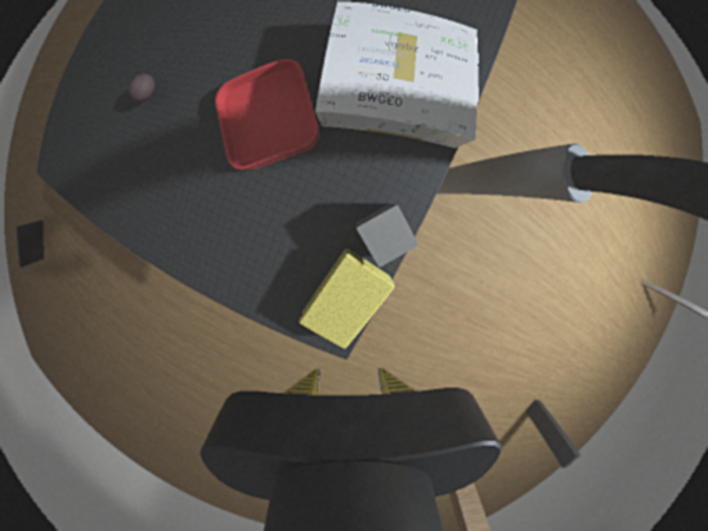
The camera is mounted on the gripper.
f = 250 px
depth of the box at column 400, row 75
Answer in a sentence.
Judging by eye, the box at column 400, row 75 is 18.4cm from the camera.
What's the camera depth reading for the tray at column 267, row 115? Answer in a sentence.
Looking through the camera, the tray at column 267, row 115 is about 23.5cm away.
Which would the camera see as farther away: the block at column 386, row 234 or pixel column 541, row 267? Answer in a sentence.
Comparing the block at column 386, row 234 with pixel column 541, row 267, the object at greater depth is pixel column 541, row 267.
Please report the distance between the lens and the sponge at column 346, row 299. Answer in a sentence.
From the viewpoint of this photo, the sponge at column 346, row 299 is 26.2cm away.
